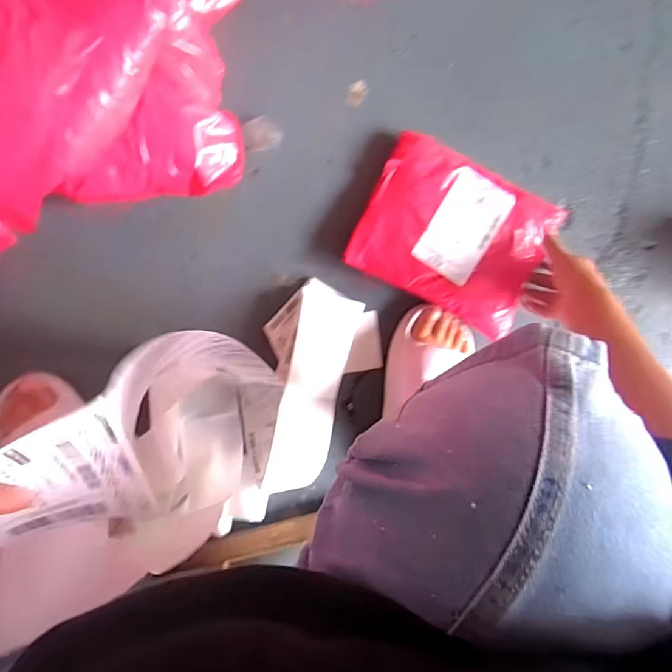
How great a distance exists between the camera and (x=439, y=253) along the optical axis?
559mm

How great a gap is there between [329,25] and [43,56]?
34.4 cm

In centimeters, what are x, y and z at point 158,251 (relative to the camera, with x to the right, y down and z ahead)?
(-22.2, -10.6, 56.8)

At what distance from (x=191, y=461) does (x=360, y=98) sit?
0.51 m

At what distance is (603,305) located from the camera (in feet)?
1.48

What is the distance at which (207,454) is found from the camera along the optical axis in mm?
574

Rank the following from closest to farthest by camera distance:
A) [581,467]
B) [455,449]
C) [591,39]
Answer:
[581,467] → [455,449] → [591,39]

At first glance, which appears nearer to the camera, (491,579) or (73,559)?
(491,579)

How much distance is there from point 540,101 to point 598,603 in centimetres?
64.0

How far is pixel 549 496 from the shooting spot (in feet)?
0.56

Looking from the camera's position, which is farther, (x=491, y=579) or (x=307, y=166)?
(x=307, y=166)

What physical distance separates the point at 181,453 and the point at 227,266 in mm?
245

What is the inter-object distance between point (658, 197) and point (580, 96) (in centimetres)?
17.6

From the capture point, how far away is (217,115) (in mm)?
481

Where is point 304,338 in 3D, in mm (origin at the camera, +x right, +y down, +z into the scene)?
(-39, 3, 559)

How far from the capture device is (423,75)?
59.1cm

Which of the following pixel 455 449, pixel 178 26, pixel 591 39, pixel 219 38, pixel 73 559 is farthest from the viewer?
pixel 591 39

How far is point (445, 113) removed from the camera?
1.983 feet

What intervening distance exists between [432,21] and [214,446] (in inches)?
24.05

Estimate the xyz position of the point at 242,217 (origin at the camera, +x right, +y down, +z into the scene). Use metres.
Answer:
(-0.120, -0.152, 0.585)

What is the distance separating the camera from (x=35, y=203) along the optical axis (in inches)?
16.02

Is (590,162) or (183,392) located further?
(590,162)

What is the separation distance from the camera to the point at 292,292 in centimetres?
58.8
